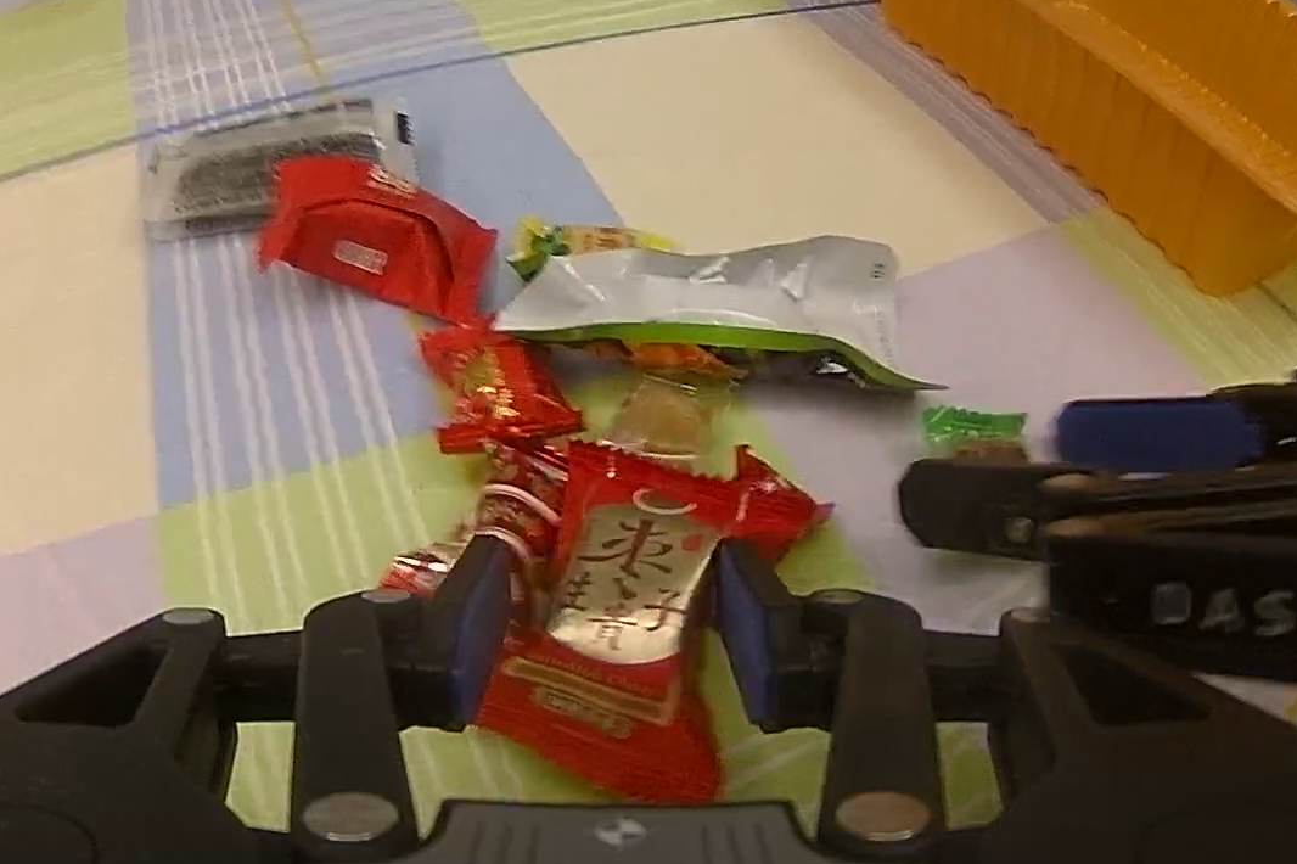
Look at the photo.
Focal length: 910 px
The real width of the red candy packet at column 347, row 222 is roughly 0.033 m.
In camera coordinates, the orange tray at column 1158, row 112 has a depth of 0.254 m.
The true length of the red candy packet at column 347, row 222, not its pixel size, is 0.063 m.
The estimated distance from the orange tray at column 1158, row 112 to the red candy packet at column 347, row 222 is 0.253 m.
